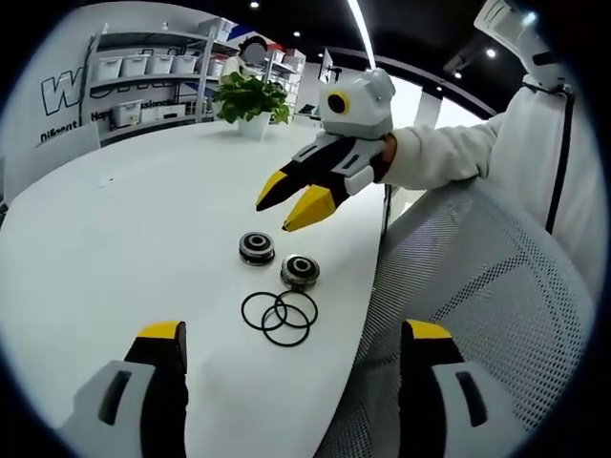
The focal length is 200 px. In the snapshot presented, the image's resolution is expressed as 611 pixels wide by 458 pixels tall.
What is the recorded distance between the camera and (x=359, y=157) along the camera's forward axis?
18.1 centimetres

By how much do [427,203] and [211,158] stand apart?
543mm

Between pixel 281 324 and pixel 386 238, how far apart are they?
0.864 ft

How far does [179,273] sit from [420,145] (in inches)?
13.88

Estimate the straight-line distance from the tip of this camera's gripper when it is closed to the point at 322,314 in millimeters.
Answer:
82

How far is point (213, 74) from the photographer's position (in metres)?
1.859

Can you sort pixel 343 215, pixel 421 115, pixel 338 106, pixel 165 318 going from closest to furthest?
pixel 165 318 → pixel 338 106 → pixel 343 215 → pixel 421 115

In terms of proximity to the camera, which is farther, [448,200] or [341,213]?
[341,213]

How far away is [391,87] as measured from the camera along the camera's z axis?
0.154 metres

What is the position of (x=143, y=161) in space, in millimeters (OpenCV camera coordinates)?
(-480, -218, 449)

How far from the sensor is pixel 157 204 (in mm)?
287

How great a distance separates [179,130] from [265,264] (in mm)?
1104

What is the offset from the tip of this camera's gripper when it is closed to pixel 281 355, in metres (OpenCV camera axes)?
(-0.020, 0.046, 0.033)

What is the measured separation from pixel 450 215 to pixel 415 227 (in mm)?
69

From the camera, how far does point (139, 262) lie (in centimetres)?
18.6

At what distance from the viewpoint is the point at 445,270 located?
7.43 inches

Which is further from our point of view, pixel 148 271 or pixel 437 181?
pixel 437 181

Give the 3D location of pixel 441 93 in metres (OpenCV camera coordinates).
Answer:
(3.801, -3.768, 3.461)

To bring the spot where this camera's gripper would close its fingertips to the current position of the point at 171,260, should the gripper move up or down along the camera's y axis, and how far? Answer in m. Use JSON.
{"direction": "up", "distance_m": 0.025}

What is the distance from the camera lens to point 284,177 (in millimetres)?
203

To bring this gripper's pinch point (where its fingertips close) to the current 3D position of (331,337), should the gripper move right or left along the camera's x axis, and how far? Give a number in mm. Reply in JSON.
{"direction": "right", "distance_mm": 25}

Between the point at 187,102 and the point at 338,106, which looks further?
the point at 187,102

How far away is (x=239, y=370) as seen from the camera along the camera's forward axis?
0.130 m

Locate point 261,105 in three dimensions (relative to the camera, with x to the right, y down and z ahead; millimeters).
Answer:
(-168, -536, 715)

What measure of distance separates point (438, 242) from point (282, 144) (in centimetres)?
72.1

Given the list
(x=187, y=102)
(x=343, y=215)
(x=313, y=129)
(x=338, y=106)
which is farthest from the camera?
(x=187, y=102)

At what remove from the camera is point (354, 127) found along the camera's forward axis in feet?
0.617
